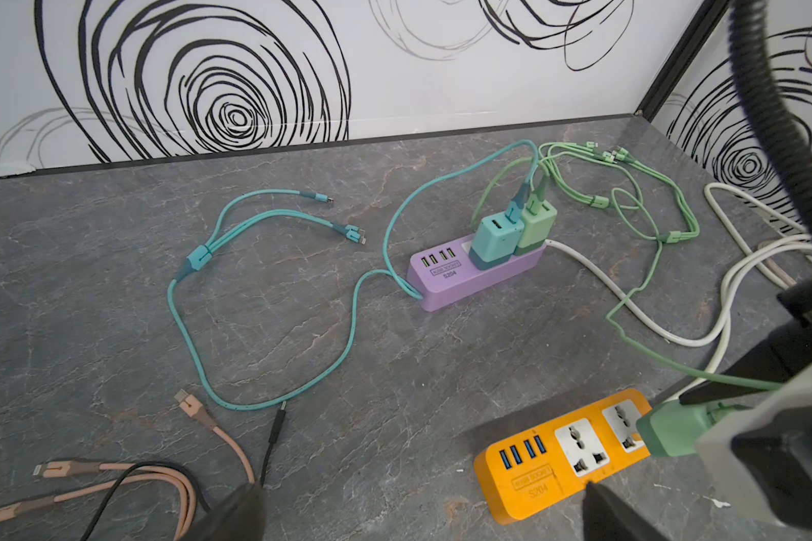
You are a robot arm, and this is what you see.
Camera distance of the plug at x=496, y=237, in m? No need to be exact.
It's 0.31 m away.
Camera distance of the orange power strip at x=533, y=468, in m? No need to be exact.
It's 0.25 m away.
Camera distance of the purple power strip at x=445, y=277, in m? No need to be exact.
It's 0.34 m away.
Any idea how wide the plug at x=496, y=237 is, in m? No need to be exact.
Just about 0.04 m.
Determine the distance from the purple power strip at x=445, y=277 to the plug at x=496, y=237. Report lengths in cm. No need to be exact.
Around 6 cm, point to point.
